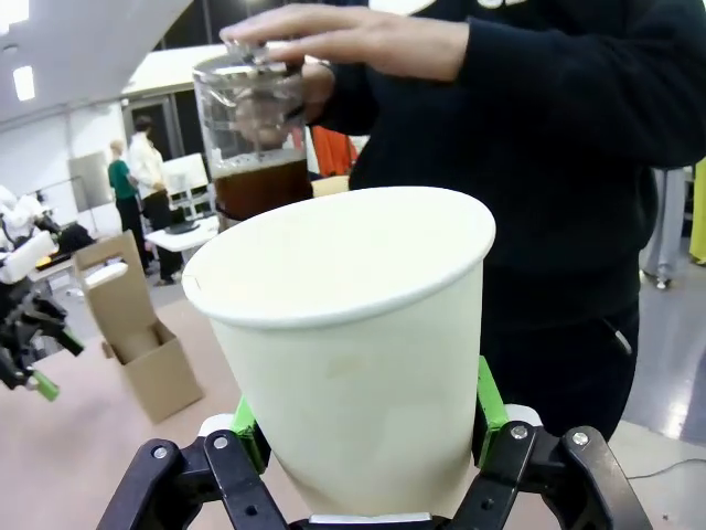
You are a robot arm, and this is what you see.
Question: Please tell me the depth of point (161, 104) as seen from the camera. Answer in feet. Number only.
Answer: 18.2

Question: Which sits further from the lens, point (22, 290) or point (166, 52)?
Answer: point (166, 52)

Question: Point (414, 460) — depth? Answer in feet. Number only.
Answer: 0.3

